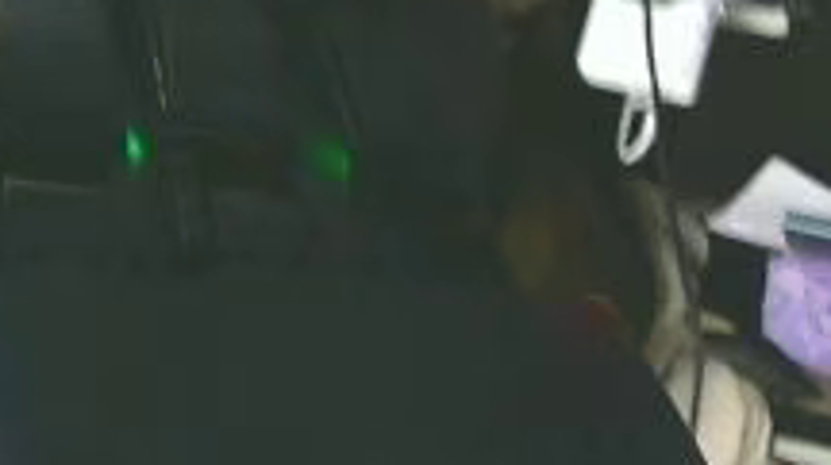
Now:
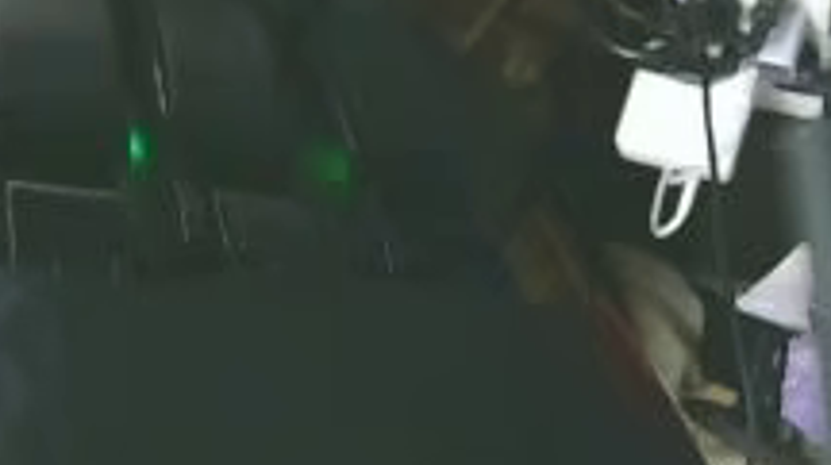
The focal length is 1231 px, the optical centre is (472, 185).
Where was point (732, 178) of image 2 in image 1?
[697, 101]
